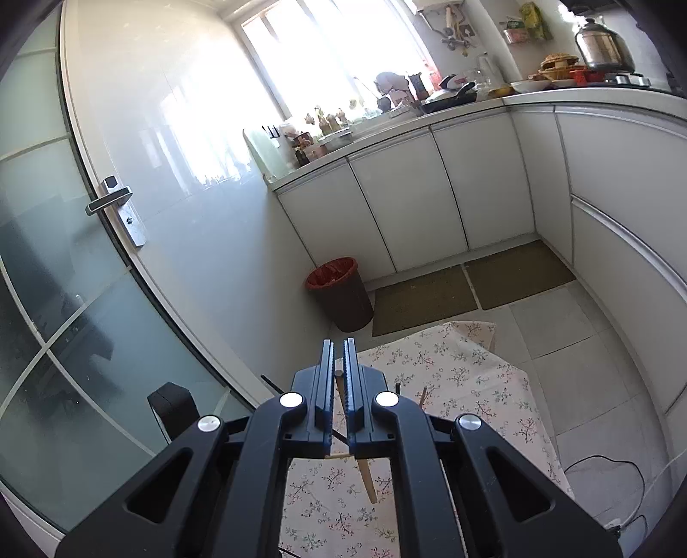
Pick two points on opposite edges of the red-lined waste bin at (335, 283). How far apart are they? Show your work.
Real span ≈ 22.2 cm
Edge pixels: (319, 303), (364, 288)
Span in pixels = √((364 - 319)² + (303 - 288)²) = 47 px
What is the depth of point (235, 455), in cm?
6.4
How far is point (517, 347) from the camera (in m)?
0.771
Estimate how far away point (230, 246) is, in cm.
87.9
